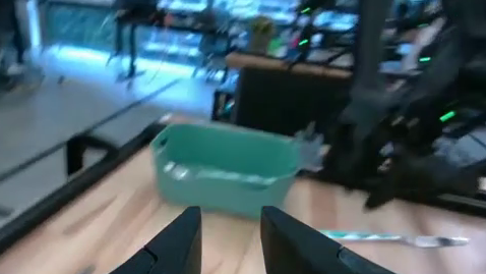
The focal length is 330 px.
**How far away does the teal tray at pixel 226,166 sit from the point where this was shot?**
about 0.548 m

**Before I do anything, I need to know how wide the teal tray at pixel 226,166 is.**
about 0.189 m

